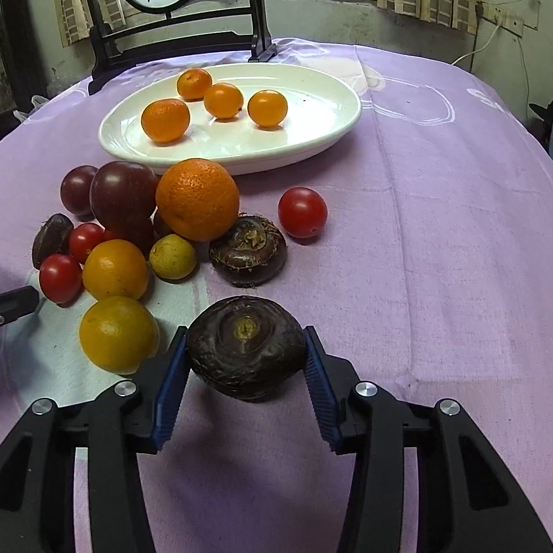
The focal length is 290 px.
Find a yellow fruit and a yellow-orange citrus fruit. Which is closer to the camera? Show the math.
Yellow fruit: pixel (117, 329), depth: about 11.2 cm
Yellow-orange citrus fruit: pixel (196, 194), depth: about 13.3 cm
Compare the depths: 11.2 < 13.3
Answer: yellow fruit
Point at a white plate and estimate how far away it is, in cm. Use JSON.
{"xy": [322, 106], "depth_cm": 27.2}
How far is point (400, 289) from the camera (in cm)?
14.4
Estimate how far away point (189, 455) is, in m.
0.105
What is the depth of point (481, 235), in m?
0.155
